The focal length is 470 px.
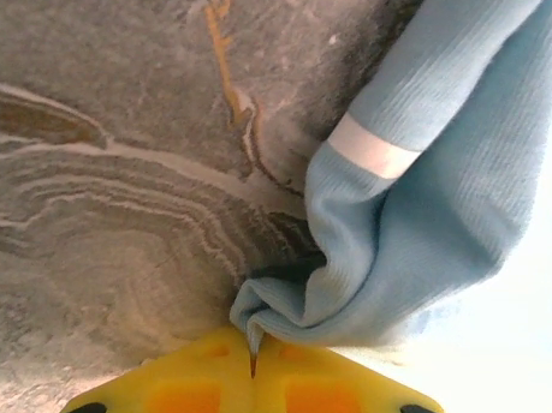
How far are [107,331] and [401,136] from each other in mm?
55

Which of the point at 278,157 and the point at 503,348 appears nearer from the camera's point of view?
the point at 278,157

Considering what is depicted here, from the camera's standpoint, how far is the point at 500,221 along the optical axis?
0.207 feet

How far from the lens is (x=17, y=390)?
0.077m

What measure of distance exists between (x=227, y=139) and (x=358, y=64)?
0.065 ft

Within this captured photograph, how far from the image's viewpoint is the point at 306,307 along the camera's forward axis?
0.249 ft

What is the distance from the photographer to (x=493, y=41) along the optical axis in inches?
2.16

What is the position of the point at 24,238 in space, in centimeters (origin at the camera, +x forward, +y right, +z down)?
(5.6, -3.1, 0.4)

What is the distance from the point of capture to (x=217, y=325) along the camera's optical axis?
9.1 cm

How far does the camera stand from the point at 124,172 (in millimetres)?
56

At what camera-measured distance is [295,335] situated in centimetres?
7.8

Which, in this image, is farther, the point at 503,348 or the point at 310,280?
the point at 503,348

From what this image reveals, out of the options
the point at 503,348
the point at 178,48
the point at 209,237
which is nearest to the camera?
the point at 178,48

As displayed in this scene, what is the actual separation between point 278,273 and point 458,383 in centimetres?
6.7

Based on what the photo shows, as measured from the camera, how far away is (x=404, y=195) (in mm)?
70

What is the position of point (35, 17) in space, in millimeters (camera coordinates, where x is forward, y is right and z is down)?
(40, -22, -17)

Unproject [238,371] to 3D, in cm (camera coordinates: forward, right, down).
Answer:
(7.3, -0.6, 2.5)

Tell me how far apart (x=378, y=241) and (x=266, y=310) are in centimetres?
2.4

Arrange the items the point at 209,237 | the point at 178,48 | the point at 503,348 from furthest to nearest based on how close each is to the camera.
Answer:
the point at 503,348, the point at 209,237, the point at 178,48

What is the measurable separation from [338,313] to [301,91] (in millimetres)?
35

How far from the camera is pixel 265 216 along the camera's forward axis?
0.075 meters

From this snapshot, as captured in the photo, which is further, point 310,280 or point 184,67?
point 310,280
